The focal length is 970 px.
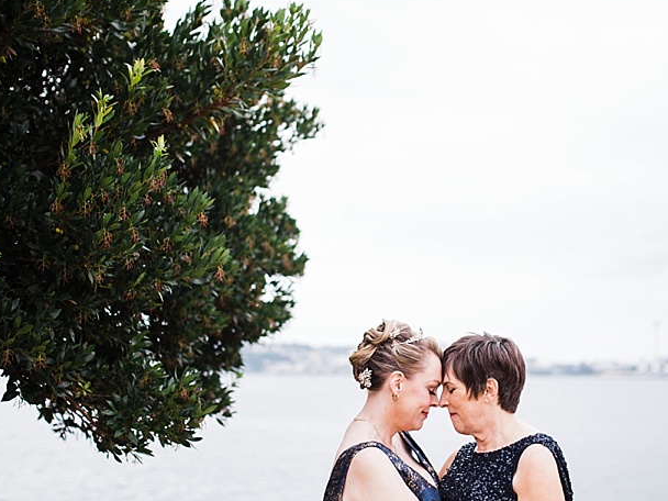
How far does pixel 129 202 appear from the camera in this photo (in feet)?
13.3

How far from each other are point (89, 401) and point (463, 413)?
2.14 meters

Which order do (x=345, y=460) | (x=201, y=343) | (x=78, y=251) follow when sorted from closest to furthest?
1. (x=345, y=460)
2. (x=78, y=251)
3. (x=201, y=343)

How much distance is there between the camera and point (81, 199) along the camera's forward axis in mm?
4026

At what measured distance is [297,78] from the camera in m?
4.71

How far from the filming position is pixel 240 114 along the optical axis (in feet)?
15.9

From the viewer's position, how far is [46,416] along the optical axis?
4517mm

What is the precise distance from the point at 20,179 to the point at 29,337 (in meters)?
0.68

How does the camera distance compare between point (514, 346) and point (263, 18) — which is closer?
point (514, 346)

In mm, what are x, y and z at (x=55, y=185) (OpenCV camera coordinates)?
(-1118, -262, 4054)

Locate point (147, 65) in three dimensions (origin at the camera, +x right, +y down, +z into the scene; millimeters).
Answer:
(-850, -850, 4597)

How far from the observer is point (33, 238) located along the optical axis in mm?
4162

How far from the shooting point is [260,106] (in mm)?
5403

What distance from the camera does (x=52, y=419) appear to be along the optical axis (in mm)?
4643

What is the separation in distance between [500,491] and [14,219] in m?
2.38

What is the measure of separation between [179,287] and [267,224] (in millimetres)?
1086

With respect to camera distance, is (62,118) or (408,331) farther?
(62,118)

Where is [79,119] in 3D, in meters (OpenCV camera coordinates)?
(-1.01, -0.52, 4.00)

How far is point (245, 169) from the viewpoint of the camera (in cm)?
582

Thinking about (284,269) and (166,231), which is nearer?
(166,231)

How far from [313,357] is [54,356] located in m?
15.2

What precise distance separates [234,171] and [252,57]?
136 centimetres

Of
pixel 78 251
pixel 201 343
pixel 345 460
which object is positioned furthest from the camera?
pixel 201 343
